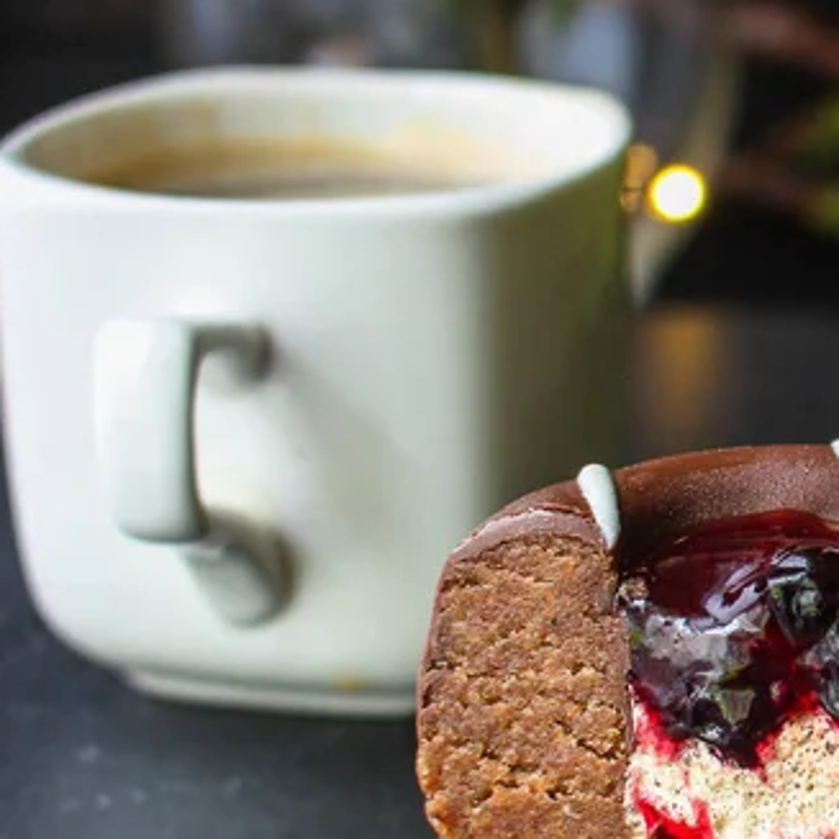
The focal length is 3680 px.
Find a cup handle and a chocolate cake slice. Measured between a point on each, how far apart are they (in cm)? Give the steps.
Cup handle: pixel (168, 455), depth: about 32.9 cm
Chocolate cake slice: pixel (809, 755), depth: about 29.8 cm
Offset in the image plane: about 6.3 cm
Depth offset = 32.9 - 29.8 = 3.1 cm
Straight-line distance = sqrt(offset in the image plane^2 + depth offset^2) = sqrt(6.3^2 + 3.1^2) = 7.0 cm
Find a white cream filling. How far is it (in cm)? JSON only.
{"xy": [783, 799], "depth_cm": 30.0}
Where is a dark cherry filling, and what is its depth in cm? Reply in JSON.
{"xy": [783, 632], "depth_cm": 29.4}
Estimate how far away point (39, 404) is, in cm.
34.6
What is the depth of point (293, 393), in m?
0.34
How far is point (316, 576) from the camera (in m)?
0.35
